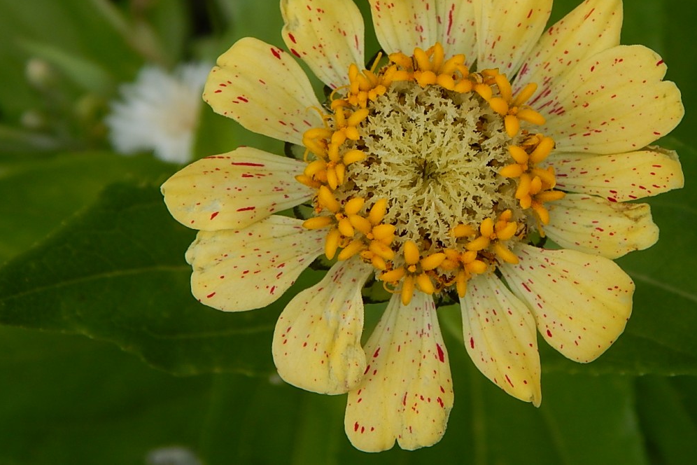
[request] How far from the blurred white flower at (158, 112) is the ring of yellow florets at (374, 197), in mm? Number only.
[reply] 66
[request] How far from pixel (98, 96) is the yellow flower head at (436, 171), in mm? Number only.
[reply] 78
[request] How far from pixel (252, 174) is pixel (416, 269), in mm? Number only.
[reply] 18
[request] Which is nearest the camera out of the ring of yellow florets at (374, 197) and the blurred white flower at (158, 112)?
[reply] ring of yellow florets
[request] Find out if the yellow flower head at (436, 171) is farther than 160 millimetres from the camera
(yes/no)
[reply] no
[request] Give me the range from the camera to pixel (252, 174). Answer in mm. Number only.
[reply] 116
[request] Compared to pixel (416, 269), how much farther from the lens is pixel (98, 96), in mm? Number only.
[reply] 62
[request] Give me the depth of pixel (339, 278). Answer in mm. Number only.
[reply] 118
